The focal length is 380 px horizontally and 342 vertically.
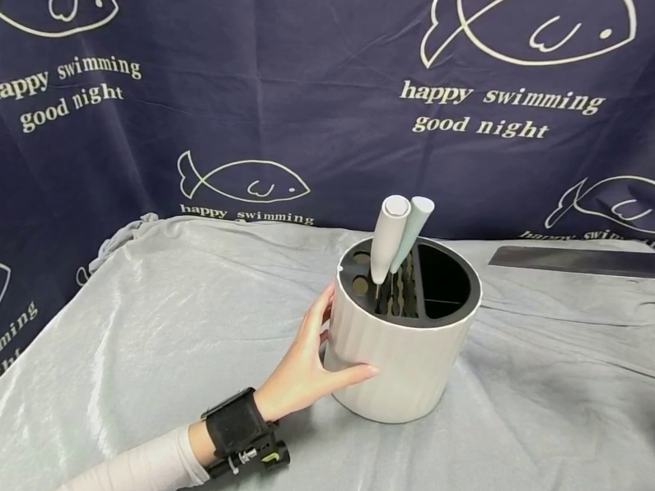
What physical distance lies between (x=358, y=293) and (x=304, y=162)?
30.8cm

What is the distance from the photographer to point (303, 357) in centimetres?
40.2

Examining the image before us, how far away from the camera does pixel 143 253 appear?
690mm

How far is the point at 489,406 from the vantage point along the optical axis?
49.8cm

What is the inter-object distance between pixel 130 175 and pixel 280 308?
1.294ft

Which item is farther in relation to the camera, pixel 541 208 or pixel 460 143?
pixel 541 208

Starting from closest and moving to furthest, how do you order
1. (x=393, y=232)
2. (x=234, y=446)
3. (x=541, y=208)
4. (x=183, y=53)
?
(x=393, y=232)
(x=234, y=446)
(x=183, y=53)
(x=541, y=208)

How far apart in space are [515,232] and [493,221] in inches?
2.30

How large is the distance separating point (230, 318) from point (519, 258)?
1.344ft

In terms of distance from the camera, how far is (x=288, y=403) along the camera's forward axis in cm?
37.9

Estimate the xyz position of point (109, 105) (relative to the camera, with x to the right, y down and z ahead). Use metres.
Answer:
(-0.353, -0.250, 0.604)

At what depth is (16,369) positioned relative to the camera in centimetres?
50.7

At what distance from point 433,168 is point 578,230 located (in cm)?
31.6

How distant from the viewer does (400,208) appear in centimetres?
29.4

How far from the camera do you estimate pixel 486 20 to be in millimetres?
450

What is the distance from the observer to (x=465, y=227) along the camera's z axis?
700mm

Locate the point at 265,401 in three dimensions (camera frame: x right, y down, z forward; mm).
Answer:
(-60, 167, 380)

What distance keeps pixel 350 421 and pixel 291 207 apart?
391 millimetres

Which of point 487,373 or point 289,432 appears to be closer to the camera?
point 289,432

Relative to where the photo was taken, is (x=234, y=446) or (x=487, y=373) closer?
(x=234, y=446)

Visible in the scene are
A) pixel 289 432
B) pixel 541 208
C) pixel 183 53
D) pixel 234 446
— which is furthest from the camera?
pixel 541 208

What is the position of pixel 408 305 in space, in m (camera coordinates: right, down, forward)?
(0.078, 0.064, 0.372)

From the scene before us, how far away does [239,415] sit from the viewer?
370 millimetres
